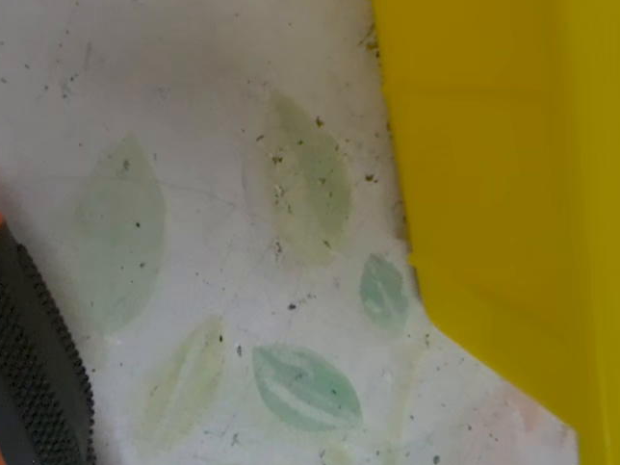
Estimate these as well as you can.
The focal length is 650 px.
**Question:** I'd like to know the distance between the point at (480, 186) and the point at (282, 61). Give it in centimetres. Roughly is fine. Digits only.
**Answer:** 6

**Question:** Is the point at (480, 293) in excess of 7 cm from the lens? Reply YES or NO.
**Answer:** YES

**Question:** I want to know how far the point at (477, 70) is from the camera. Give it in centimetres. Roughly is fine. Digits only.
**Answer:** 14

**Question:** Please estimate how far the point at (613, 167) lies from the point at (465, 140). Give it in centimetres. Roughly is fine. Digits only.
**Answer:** 3

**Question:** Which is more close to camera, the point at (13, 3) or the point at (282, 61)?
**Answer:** point at (13, 3)

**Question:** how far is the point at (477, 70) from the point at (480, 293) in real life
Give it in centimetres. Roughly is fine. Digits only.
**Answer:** 5

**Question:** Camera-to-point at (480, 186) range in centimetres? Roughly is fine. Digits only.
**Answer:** 15

